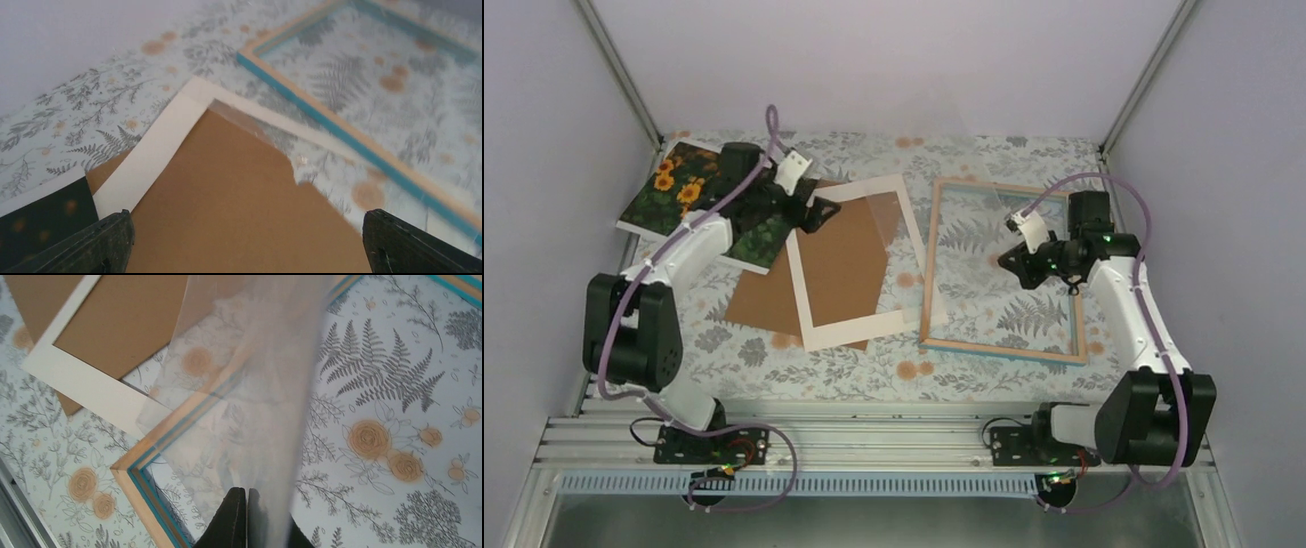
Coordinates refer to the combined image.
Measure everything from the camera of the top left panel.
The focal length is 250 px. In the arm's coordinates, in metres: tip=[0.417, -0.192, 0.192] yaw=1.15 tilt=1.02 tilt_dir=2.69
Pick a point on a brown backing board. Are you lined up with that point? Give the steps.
Brown backing board: pixel (238, 199)
Going straight down, the gripper lands at: (239, 269)
Offset right in the image ≈ 0.000 m
Offset up in the image ≈ 0.072 m
Image right, in the arm's axes = (cos(yaw), sin(yaw)) = (cos(1.15), sin(1.15)) = (0.408, 0.913)
Image up, in the arm's axes = (-sin(yaw), cos(yaw)) = (-0.913, 0.408)
Move = offset right × image right + offset up × image up = 0.000 × (0.408, 0.913) + 0.072 × (-0.913, 0.408) = (-0.066, 0.029) m
Goal = tip + move = (0.417, -0.192) + (-0.066, 0.029) = (0.351, -0.163) m
Distance to move = √((-0.066)² + 0.029²) = 0.072 m
Lined up (within 0.02 m)? 0.072 ≥ 0.02, so no
